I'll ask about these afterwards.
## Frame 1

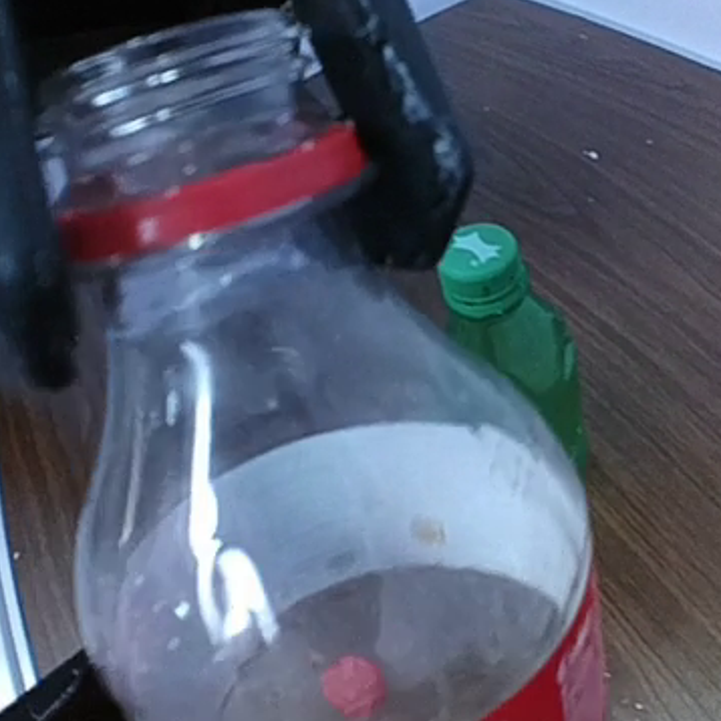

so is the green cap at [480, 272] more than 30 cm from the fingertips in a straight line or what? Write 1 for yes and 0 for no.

0

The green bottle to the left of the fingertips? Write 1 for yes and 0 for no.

0

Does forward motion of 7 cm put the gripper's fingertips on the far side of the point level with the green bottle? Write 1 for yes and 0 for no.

0

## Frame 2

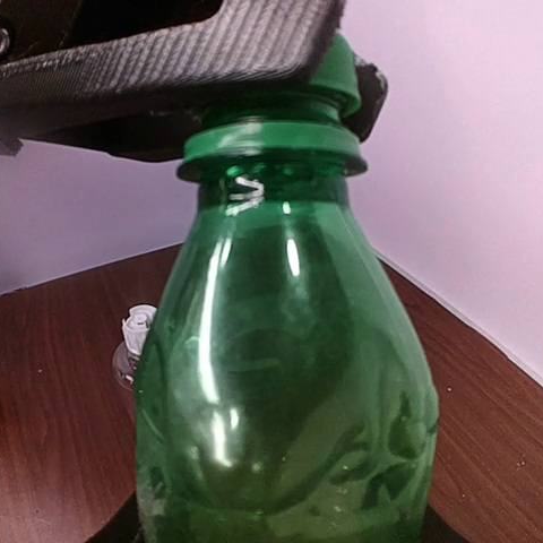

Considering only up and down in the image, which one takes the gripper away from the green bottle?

down

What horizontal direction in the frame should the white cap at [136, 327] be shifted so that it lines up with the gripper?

right

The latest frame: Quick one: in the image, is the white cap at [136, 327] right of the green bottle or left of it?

left

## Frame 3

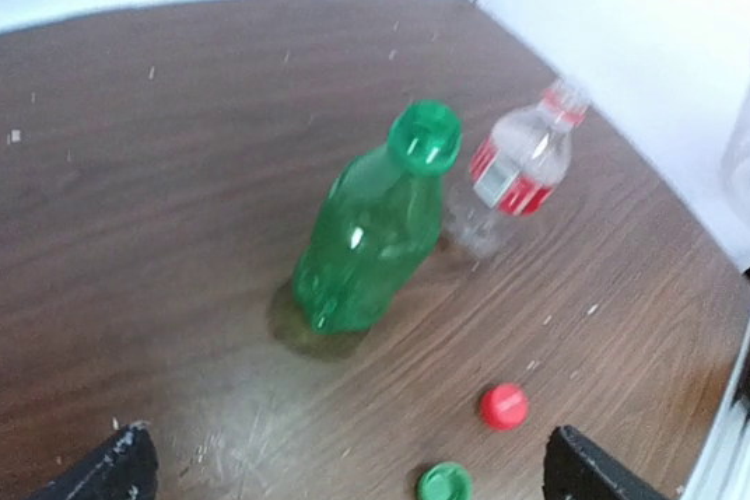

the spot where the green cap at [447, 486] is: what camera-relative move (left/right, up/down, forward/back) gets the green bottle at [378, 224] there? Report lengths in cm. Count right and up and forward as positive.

(4.6, -15.7, 3.1)

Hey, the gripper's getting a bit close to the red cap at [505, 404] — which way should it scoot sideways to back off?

left

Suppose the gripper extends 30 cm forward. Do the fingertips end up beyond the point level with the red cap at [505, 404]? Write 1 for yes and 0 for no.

1

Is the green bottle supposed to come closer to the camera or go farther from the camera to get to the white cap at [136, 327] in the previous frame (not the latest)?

farther

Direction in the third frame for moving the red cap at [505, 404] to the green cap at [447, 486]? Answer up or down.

down

